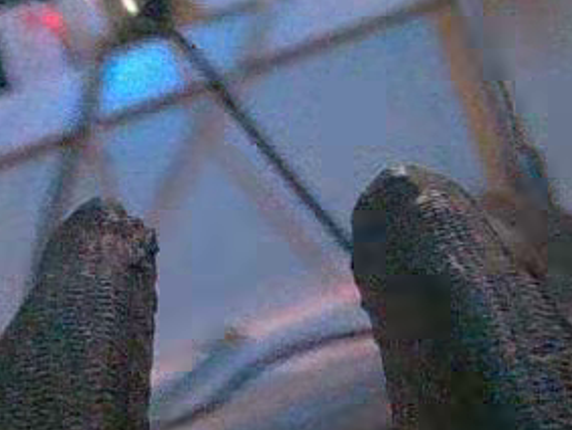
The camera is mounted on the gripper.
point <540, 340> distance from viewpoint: 3 inches
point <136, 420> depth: 3 inches
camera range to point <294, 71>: 21 inches
